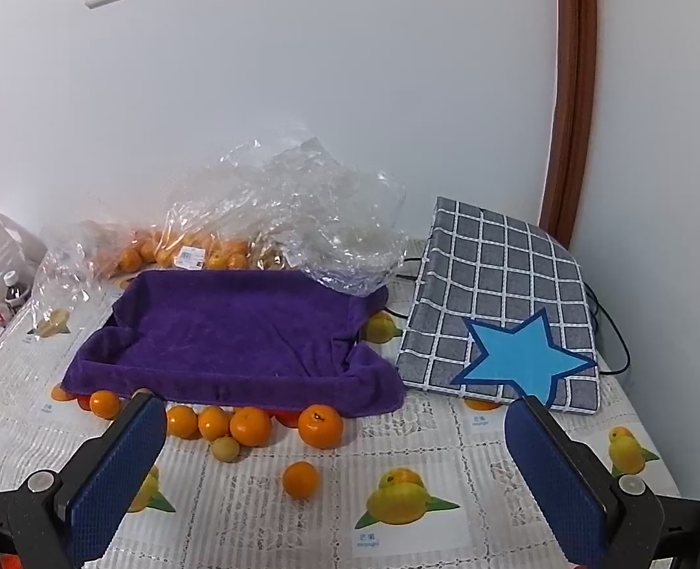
Input: From where this photo was taken, how far away is the purple towel-lined tray at (225, 334) in meters?
Output: Around 0.487m.
Input: How long would a straight line from the blue star at (525, 361) to the purple towel-lined tray at (225, 334) be in meters?
Output: Around 0.365m.
Input: Depth reading at pixel (338, 16) in meters?
Output: Around 0.529m.
Input: What's the range from the camera to the blue star at (525, 361) in meters?
Output: Around 0.415m.
Input: depth of pixel (166, 330)
[meters]
Output: Around 0.488m.
